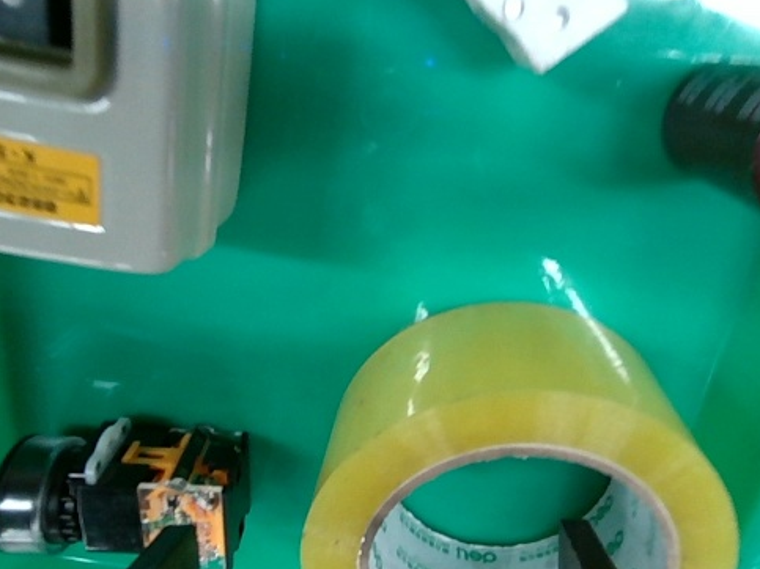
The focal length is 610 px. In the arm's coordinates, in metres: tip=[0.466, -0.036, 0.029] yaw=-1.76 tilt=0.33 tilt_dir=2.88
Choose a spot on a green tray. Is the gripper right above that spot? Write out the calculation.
Green tray: pixel (424, 175)
Going straight down, the gripper lands at: (382, 534)
Gap right in the picture ~ 0.012 m
Gap up in the picture ~ 0.089 m
Picture right, in the arm's axes = (cos(yaw), sin(yaw)) = (cos(-1.76), sin(-1.76)) = (-0.188, -0.982)
Picture up, in the arm's axes = (-sin(yaw), cos(yaw)) = (0.982, -0.188)
Move = gap right * picture right + gap up * picture up = 0.012 * (-0.188, -0.982) + 0.089 * (0.982, -0.188) = (0.085, -0.029) m
Goal = tip + move = (0.466, -0.036) + (0.085, -0.029) = (0.551, -0.065) m
Distance to move = sqrt(0.085**2 + (-0.029)**2) = 0.090 m
Lined up (within 0.02 m)? 0.090 >= 0.02, so no
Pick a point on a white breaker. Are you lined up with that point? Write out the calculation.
White breaker: pixel (81, 46)
Going straight down, the gripper lands at: (382, 534)
Gap right in the picture ~ -0.045 m
Gap up in the picture ~ 0.123 m
Picture right, in the arm's axes = (cos(yaw), sin(yaw)) = (cos(-1.76), sin(-1.76)) = (-0.188, -0.982)
Picture up, in the arm's axes = (-sin(yaw), cos(yaw)) = (0.982, -0.188)
Move = gap right * picture right + gap up * picture up = -0.045 * (-0.188, -0.982) + 0.123 * (0.982, -0.188) = (0.129, 0.021) m
Goal = tip + move = (0.466, -0.036) + (0.129, 0.021) = (0.595, -0.015) m
Distance to move = sqrt(0.129**2 + 0.021**2) = 0.131 m
Lined up (within 0.02 m)? 0.131 >= 0.02, so no
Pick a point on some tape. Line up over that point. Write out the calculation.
Tape: pixel (504, 379)
Going straight down, the gripper lands at: (382, 534)
Gap right in the picture ~ 0.031 m
Gap up in the picture ~ 0.052 m
Picture right, in the arm's axes = (cos(yaw), sin(yaw)) = (cos(-1.76), sin(-1.76)) = (-0.188, -0.982)
Picture up, in the arm's axes = (-sin(yaw), cos(yaw)) = (0.982, -0.188)
Move = gap right * picture right + gap up * picture up = 0.031 * (-0.188, -0.982) + 0.052 * (0.982, -0.188) = (0.045, -0.040) m
Goal = tip + move = (0.466, -0.036) + (0.045, -0.040) = (0.511, -0.076) m
Distance to move = sqrt(0.045**2 + (-0.040)**2) = 0.060 m
Already lined up (within 0.02 m)? 0.060 >= 0.02, so no
